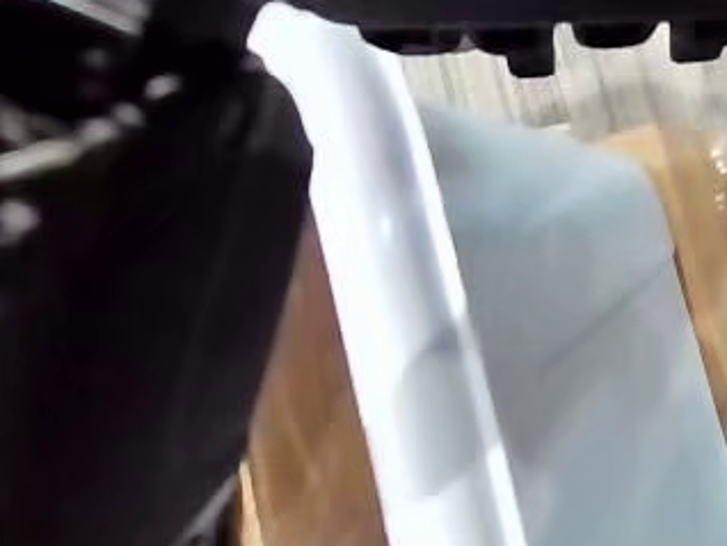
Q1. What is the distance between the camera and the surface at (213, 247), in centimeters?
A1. 6.9 centimeters

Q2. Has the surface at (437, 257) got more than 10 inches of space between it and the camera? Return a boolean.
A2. false

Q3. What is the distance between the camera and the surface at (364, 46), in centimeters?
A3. 15.4 centimeters

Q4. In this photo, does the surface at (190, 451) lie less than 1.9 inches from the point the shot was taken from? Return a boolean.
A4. false

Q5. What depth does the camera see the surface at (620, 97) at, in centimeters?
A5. 59.1 centimeters

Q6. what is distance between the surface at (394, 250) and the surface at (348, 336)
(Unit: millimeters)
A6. 21 millimeters

